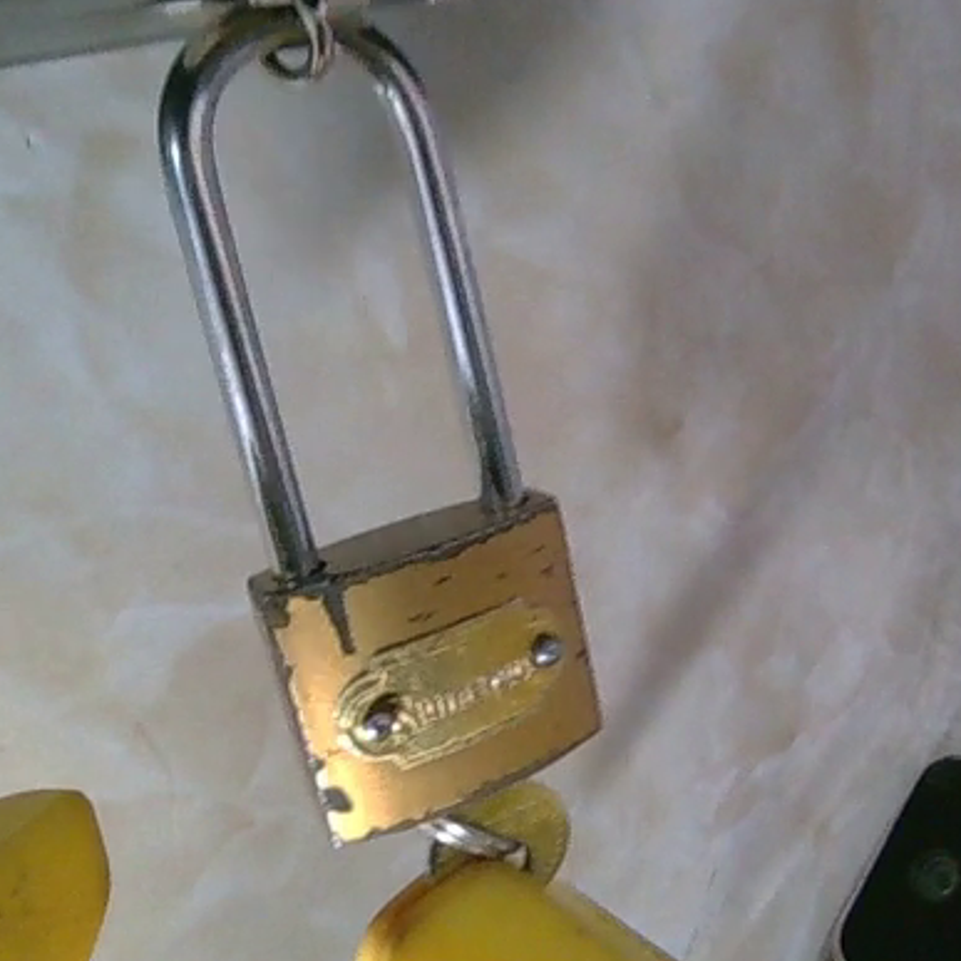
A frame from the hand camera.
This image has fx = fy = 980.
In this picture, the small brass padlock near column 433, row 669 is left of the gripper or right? Left, as far as I can tell.
